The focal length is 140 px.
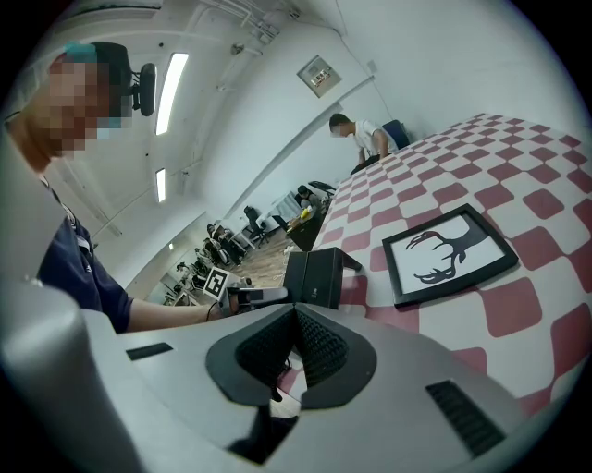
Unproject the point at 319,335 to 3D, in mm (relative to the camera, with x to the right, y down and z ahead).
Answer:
(16, 66, 80)

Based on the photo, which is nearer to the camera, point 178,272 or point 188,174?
point 188,174

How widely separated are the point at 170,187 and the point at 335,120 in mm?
4747

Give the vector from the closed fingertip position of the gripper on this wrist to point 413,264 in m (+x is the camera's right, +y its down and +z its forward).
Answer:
(0.204, -0.005, 0.083)

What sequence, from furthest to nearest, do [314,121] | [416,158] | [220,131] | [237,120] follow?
[220,131], [237,120], [314,121], [416,158]

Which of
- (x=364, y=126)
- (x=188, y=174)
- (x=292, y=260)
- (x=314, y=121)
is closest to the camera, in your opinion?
(x=292, y=260)

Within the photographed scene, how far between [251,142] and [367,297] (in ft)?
10.628

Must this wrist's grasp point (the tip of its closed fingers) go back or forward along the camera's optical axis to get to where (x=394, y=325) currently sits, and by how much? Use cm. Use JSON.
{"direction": "forward", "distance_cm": 4.9}

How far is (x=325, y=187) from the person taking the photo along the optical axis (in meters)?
1.454

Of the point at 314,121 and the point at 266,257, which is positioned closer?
the point at 314,121

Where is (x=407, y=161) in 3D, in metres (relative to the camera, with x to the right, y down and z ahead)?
(0.468, -0.313, 0.451)

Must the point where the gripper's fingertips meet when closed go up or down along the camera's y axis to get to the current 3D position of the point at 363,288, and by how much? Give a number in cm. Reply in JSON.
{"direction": "down", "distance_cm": 4.7}

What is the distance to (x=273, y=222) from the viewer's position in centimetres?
399.2

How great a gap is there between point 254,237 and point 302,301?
14.981ft

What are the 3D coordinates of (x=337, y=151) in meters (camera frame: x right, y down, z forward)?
(0.727, -1.468, 2.171)

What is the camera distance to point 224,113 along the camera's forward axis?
215.4 cm

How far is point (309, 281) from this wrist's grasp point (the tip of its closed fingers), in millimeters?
142

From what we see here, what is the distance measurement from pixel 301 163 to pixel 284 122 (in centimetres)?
83.2

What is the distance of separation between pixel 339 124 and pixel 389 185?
1317 millimetres

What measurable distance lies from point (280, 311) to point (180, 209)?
556.2 cm

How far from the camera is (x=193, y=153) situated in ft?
8.967

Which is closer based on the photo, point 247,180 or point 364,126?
point 364,126

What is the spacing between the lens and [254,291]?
262 millimetres

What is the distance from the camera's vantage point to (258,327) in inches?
2.97

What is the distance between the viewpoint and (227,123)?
2.309 metres

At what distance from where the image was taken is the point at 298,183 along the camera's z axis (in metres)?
2.893

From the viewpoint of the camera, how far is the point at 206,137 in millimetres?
2593
